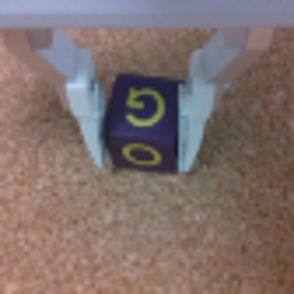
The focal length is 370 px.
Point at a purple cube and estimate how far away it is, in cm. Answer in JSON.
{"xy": [141, 120], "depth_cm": 17.5}
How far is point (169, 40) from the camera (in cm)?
23.2
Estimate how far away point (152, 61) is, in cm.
22.5
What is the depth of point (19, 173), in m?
0.20
